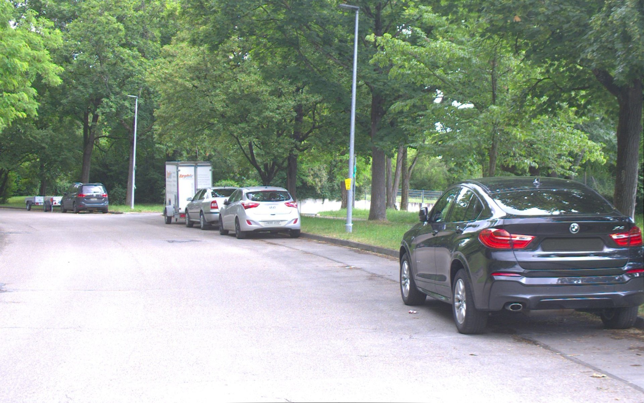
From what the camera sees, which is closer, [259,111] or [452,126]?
[452,126]

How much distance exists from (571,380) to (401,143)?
22.3 meters

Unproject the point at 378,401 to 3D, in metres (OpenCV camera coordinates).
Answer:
(0.42, 1.44, 8.20)

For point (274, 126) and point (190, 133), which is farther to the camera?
point (190, 133)

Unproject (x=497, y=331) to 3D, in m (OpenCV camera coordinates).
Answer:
(1.91, 1.44, 12.37)

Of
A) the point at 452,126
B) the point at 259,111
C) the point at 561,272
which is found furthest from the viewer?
the point at 259,111

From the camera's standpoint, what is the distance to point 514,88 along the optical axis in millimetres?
25759

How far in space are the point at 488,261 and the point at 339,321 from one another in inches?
102

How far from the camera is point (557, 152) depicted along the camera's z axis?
80.2ft

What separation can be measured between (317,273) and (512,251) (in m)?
9.79

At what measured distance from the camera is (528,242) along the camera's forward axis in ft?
36.7

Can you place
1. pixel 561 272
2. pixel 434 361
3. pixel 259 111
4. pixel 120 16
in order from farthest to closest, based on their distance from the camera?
1. pixel 120 16
2. pixel 259 111
3. pixel 561 272
4. pixel 434 361

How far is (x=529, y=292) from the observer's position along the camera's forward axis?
36.7ft

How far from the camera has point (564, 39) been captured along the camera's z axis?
19.0 m

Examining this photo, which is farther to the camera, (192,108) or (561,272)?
(192,108)

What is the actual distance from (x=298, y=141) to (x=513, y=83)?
79.1 feet

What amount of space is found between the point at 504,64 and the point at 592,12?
7.27 m

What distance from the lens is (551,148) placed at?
80.7ft

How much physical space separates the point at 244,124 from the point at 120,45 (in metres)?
20.2

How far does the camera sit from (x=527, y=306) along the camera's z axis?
11.3 meters

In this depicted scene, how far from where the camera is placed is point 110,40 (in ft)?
199

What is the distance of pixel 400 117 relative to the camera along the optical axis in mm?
30757

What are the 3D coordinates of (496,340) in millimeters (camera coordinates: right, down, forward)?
(1804, 1443, 11708)
